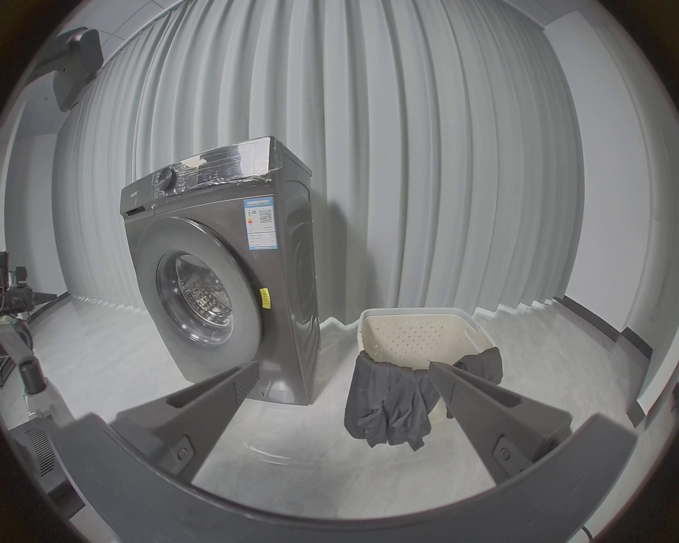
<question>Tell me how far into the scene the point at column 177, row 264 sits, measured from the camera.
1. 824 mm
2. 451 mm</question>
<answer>2</answer>
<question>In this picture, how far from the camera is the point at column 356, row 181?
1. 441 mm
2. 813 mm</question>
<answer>2</answer>
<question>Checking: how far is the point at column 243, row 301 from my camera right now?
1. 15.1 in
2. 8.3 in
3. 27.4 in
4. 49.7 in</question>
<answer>1</answer>
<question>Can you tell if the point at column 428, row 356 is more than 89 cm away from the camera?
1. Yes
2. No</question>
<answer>2</answer>
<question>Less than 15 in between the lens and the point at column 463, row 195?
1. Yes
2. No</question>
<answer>2</answer>
